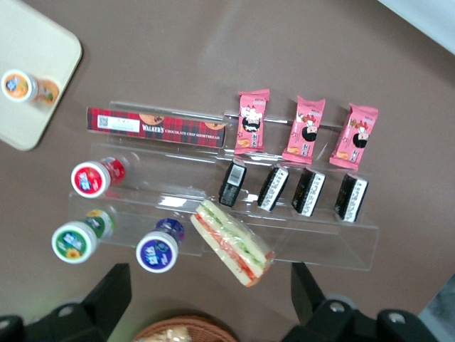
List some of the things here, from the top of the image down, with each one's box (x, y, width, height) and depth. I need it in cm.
1. white tray: [0, 0, 82, 150]; 55.0 cm
2. pink snack packet: [235, 89, 34, 66]; 50.4 cm
3. pink snack packet: [282, 96, 44, 69]; 50.6 cm
4. pink snack packet: [330, 103, 49, 67]; 50.7 cm
5. clear acrylic display stand: [70, 103, 309, 167]; 58.8 cm
6. red plaid cookie box: [87, 108, 139, 40]; 46.7 cm
7. white plastic bottle: [71, 157, 56, 41]; 42.1 cm
8. small black box: [219, 158, 28, 49]; 45.0 cm
9. small black box: [257, 164, 32, 47]; 44.9 cm
10. small black box: [292, 168, 34, 49]; 44.6 cm
11. small black box: [335, 174, 33, 48]; 44.7 cm
12. wrapped sandwich: [191, 200, 83, 87]; 37.0 cm
13. white plastic bottle: [52, 209, 62, 55]; 37.3 cm
14. white plastic bottle: [136, 218, 48, 56]; 37.3 cm

